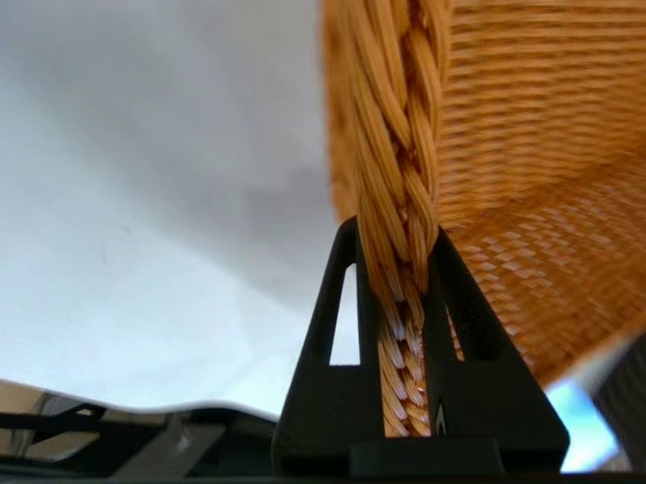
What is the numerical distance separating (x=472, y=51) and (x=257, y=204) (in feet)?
0.385

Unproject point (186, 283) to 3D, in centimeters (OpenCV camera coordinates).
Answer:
(-6.7, 2.1, 22.1)

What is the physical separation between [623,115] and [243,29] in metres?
0.214

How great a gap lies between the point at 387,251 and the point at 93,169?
133 millimetres

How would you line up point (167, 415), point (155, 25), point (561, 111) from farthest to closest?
point (167, 415) → point (561, 111) → point (155, 25)

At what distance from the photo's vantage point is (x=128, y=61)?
0.159m

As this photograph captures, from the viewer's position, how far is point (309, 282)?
25.0cm

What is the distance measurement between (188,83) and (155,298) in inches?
4.17

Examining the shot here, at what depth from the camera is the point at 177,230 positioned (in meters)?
0.202

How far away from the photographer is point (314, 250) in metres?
0.238

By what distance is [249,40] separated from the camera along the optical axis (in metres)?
0.167

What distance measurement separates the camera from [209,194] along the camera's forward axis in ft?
0.651

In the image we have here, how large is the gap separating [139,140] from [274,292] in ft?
0.350

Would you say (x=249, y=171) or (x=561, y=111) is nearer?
(x=249, y=171)

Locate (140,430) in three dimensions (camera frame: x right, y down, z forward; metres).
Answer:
(-0.131, 0.137, 0.324)

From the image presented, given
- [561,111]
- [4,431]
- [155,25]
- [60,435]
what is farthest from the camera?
[60,435]

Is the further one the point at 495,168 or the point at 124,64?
the point at 495,168

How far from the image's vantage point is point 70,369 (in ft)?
0.739

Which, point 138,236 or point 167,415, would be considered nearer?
point 138,236

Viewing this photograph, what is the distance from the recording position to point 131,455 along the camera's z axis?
30.5cm

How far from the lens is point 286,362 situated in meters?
0.284

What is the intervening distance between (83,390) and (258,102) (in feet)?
0.577

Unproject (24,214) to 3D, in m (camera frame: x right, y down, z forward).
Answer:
(-0.114, -0.011, 0.176)
